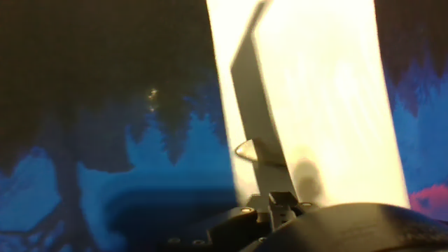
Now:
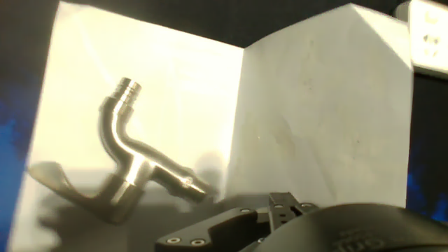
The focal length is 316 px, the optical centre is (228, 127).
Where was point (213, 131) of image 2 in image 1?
[364, 73]
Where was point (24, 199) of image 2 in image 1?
[237, 176]
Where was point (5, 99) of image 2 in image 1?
[196, 97]
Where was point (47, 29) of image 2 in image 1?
[205, 25]
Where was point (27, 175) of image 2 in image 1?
[233, 156]
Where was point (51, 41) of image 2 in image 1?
[211, 35]
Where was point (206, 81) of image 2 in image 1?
[343, 27]
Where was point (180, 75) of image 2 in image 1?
[320, 29]
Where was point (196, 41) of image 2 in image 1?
out of view
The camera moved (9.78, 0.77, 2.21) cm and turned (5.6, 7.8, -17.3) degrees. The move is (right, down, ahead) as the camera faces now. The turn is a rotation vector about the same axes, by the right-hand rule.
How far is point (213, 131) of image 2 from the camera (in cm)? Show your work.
Match in image 1: (364, 73)
Lens distortion: small
Without the rotation = (364, 73) rotated by (-5.6, -7.8, 17.3) degrees = (320, 140)
Disparity in x = 320 - 213 = 107 px
Pixels from centre = 320 - 228 = 92 px
Depth = (focal length · move right - pixels from centre · move ahead) / disparity = (316 · 9.78 - 92 · 2.21) / 107 = (3090.48 - 203.32) / 107 = 2887.16 / 107 = 27.0 cm
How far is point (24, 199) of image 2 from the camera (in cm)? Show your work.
Match in image 1: (237, 176)
Lens distortion: small
Without the rotation = (237, 176) rotated by (-5.6, -7.8, 17.3) degrees = (174, 202)
Disparity in x = 174 - 24 = 150 px
Pixels from centre = 174 - 228 = -54 px
Depth = (focal length · move right - pixels from centre · move ahead) / disparity = (316 · 9.78 - (-54) · 2.21) / 150 = (3090.48 - (-119.34)) / 150 = 3209.82 / 150 = 21.4 cm
